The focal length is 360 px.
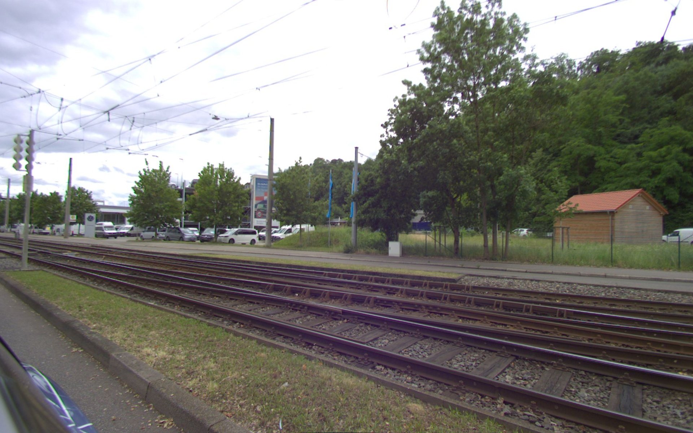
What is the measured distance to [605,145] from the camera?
4988 cm

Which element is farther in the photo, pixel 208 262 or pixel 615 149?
pixel 615 149

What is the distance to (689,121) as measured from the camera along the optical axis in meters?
44.0

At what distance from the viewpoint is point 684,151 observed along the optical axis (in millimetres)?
41450

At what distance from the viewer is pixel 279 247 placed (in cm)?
3532

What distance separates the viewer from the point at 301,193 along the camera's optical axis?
31.6 m

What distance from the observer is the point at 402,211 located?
2451 centimetres

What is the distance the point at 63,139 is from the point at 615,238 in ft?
123

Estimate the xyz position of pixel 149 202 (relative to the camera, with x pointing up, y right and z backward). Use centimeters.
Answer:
(161, -2408, -4527)

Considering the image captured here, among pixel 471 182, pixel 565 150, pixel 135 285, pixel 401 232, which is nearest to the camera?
pixel 135 285

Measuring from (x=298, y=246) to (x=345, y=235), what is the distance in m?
5.29

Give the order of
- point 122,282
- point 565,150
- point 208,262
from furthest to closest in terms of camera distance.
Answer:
point 565,150
point 208,262
point 122,282

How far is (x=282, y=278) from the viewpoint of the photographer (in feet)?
38.5

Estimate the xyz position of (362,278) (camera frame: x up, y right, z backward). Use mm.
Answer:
(-1987, 706, -11769)

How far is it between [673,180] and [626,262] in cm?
4475

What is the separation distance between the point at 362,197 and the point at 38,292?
2027 centimetres

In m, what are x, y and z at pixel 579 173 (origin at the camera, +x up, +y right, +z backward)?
(5.63, 33.31, -50.37)

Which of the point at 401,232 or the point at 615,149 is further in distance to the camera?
the point at 615,149

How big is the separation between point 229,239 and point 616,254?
35.0 metres

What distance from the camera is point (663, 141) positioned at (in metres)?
42.9

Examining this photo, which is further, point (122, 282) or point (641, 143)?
point (641, 143)

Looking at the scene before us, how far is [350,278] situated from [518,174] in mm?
9682

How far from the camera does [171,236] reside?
47.4 metres
